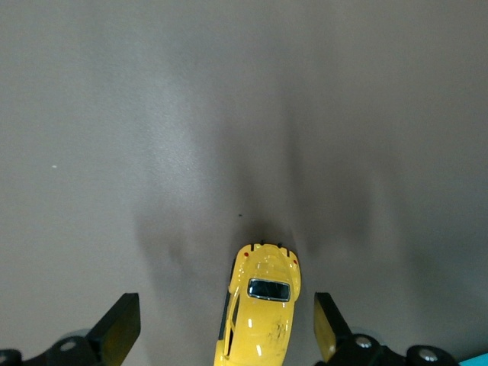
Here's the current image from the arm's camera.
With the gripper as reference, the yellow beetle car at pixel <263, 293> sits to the right.
